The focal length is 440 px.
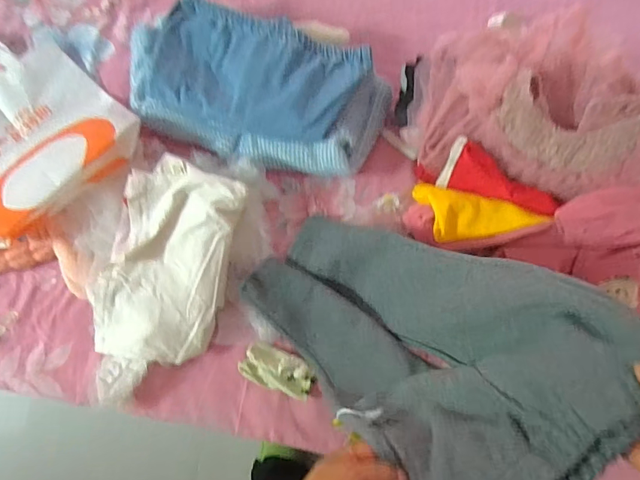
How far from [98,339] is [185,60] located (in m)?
0.449

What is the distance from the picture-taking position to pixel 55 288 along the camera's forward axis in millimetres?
706

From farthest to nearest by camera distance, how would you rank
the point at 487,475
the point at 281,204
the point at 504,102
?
the point at 281,204 > the point at 504,102 > the point at 487,475

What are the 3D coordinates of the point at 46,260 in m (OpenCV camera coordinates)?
(-0.440, 0.033, 0.698)

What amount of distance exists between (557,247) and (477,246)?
0.111 m

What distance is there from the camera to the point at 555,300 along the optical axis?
382 mm

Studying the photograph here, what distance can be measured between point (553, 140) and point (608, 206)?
0.127 m

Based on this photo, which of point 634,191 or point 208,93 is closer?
point 634,191

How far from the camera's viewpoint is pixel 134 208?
2.164ft

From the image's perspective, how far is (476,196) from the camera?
2.135 ft

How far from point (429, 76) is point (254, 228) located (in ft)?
1.102

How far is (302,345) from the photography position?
651mm

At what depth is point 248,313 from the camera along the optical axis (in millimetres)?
664

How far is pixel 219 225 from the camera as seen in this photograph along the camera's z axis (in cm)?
65.3

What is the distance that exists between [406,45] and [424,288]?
0.513 m

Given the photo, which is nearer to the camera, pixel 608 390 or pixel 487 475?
pixel 608 390

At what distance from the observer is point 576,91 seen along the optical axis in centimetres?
57.6

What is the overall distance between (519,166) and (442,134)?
0.118 meters

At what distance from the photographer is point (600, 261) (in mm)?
637

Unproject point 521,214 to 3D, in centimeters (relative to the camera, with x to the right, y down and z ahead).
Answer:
(29.6, -3.7, 65.1)

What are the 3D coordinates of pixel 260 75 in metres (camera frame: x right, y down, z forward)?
(-0.094, -0.257, 0.692)

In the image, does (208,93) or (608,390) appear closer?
(608,390)

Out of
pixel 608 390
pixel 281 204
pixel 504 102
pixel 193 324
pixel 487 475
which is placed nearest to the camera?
pixel 608 390
